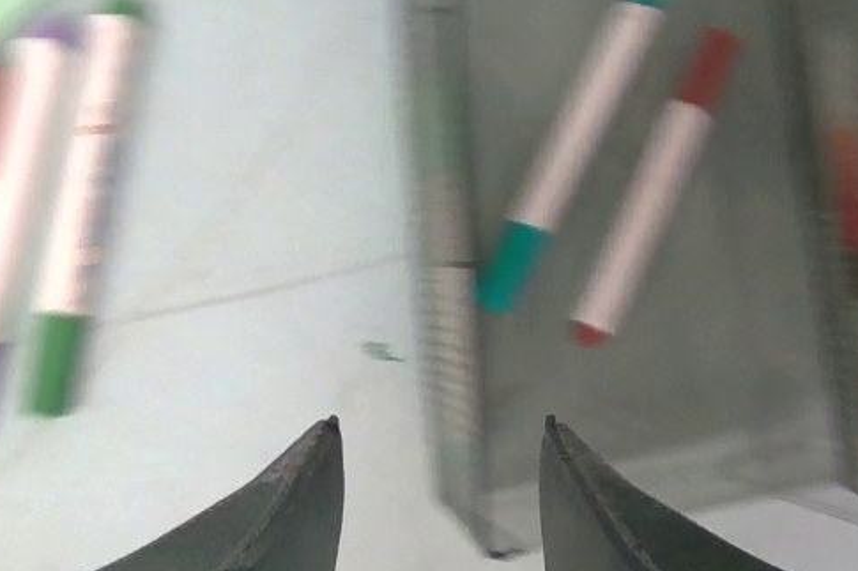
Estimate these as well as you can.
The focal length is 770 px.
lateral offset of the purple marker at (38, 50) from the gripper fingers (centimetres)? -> 11.3 left
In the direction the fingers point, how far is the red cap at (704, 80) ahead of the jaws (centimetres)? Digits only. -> 17.6
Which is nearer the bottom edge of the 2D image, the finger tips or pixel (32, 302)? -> the finger tips
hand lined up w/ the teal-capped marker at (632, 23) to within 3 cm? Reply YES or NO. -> NO
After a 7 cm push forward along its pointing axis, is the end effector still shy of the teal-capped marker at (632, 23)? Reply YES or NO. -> YES
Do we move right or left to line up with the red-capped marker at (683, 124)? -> right
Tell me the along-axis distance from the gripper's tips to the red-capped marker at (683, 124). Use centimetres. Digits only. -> 16.1
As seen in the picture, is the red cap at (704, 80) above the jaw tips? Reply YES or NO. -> YES
